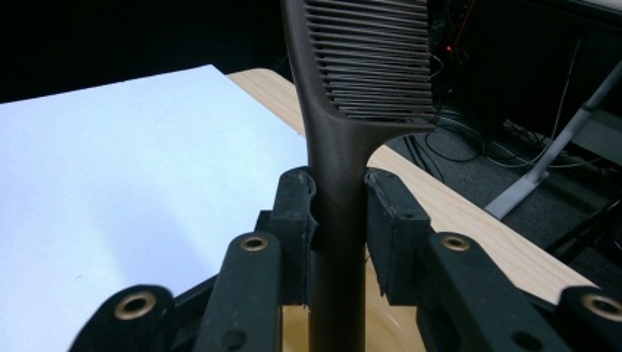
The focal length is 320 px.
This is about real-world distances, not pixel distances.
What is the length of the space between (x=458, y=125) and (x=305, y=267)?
1822 millimetres

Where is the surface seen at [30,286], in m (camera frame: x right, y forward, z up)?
(-0.175, 0.197, -0.069)

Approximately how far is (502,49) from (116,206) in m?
1.55

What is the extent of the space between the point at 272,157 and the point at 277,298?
26.8 centimetres

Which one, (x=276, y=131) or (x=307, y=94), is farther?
(x=276, y=131)

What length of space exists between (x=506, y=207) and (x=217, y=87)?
1.24 meters

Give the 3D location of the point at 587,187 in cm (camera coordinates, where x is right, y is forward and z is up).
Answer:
(126.2, 144.1, -5.3)

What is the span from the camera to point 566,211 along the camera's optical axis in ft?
4.27

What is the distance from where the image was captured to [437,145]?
1.58m

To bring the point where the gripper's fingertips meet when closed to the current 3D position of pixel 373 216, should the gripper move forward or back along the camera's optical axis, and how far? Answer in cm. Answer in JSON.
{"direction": "back", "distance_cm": 2.4}

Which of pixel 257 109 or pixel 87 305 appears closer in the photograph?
pixel 87 305

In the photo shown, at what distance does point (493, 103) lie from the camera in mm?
1413

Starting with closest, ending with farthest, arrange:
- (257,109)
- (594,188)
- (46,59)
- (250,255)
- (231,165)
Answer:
(250,255), (231,165), (257,109), (46,59), (594,188)

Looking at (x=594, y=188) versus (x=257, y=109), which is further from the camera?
(x=594, y=188)

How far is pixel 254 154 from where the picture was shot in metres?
0.32

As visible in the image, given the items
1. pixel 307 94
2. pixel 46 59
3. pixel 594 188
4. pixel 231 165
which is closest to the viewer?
pixel 307 94

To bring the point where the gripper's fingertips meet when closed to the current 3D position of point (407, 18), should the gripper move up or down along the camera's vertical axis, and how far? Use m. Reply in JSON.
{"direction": "up", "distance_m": 0.058}

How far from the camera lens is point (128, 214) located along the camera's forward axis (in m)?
0.25

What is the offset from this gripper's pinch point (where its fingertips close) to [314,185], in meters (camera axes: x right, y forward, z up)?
(-0.008, -0.018, 0.004)

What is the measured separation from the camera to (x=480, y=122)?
1.52 m

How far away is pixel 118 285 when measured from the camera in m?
0.20

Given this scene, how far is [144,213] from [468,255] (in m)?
0.25

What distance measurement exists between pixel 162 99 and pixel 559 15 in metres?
0.83

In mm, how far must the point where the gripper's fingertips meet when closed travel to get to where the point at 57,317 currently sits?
190

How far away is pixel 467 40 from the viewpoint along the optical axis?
154.4 cm

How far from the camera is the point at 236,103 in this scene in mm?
388

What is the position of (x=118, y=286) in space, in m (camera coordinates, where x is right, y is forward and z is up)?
(-0.124, 0.204, -0.072)
